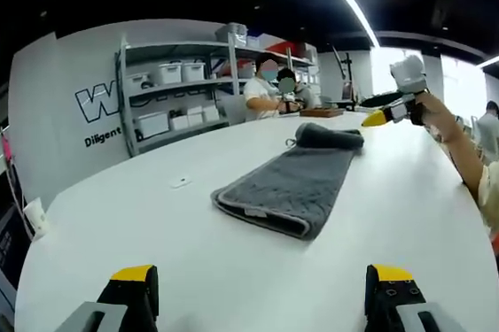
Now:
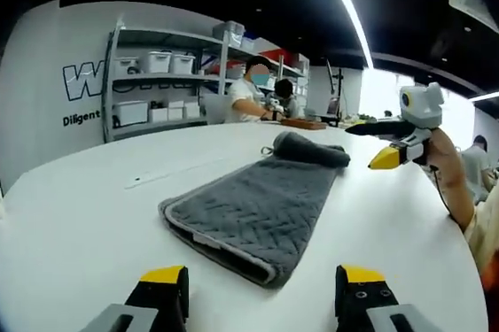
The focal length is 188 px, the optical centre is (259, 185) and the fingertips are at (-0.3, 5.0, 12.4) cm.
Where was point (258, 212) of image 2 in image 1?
[291, 190]
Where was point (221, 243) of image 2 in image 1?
[267, 210]
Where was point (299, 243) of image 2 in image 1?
[325, 207]
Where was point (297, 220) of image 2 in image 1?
[322, 192]
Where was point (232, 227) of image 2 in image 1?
[273, 201]
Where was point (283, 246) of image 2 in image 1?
[312, 210]
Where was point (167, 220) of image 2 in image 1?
[222, 204]
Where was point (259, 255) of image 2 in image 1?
[296, 214]
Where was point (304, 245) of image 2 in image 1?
[329, 209]
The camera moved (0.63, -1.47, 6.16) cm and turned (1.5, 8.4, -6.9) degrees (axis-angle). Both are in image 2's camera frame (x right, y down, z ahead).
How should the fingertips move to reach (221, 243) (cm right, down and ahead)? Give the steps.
Same point in image 1: (267, 210)
Lens distortion: small
Corrected for the turn = (267, 210) rotated by (-1.5, -8.4, 6.9) degrees = (236, 214)
Parallax in y = 214 − 243 = -29 px
Pixels from centre = 214 − 185 = 29 px
Depth = (focal length × move down − pixels from centre × move ahead) ÷ parallax = (188 × (-1.47) − 29 × 6.16) ÷ (-29) = (-276.36 − 178.64) ÷ (-29) = -455 ÷ (-29) = 15.7 cm
Right of the camera ≈ -3.4 cm
Down from the camera ≈ 5.0 cm
Offset = (right, down, depth) − fingertips = (-3.4, 5.0, 15.7) − (-0.3, 5.0, 12.4) = (-3.1, 0.0, 3.3) cm
Between the fingers? no
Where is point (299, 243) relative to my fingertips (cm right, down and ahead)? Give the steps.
Same point in image 1: (325, 207)
Lens distortion: small
Corrected for the turn = (325, 207) rotated by (-1.5, -8.4, 6.9) degrees = (292, 217)
Parallax in y = 217 − 243 = -26 px
Pixels from centre = 217 − 185 = 32 px
Depth = (focal length × move down − pixels from centre × move ahead) ÷ parallax = (188 × (-1.47) − 32 × 6.16) ÷ (-26) = (-276.36 − 197.12) ÷ (-26) = -473.48 ÷ (-26) = 18.2 cm
Right of the camera ≈ 4.0 cm
Down from the camera ≈ 5.8 cm
Offset = (right, down, depth) − fingertips = (4.0, 5.8, 18.2) − (-0.3, 5.0, 12.4) = (4.3, 0.8, 5.8) cm
Between the fingers? no
